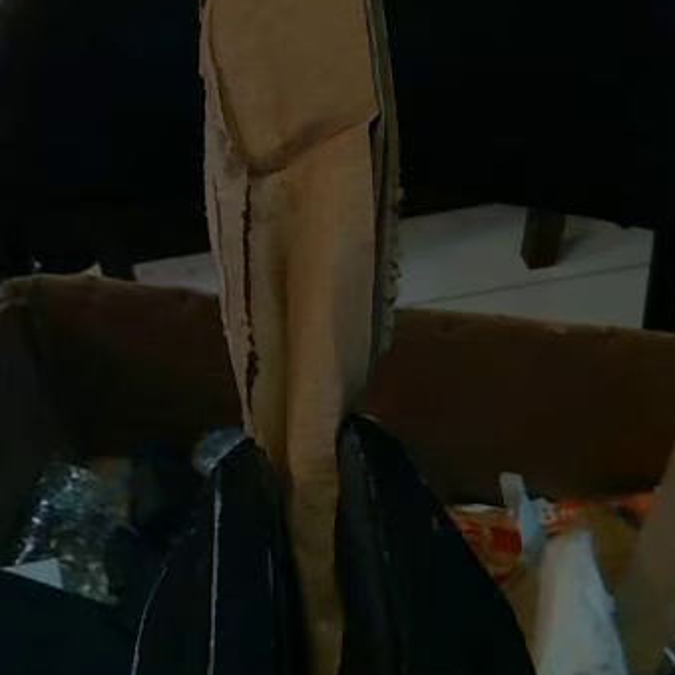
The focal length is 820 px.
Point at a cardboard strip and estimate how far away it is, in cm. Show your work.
Pixel: (301, 106)
Edges: (230, 356), (386, 349)
Span in the image = √((386 − 230)² + (356 − 349)²) = 156 px
True span ≈ 2.3 cm
Depth = focal length × true span ÷ span in the image = 820 × 2.3 ÷ 156 = 12.1 cm
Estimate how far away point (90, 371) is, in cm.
51.4
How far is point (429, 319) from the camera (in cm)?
43.0
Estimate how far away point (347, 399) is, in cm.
10.2
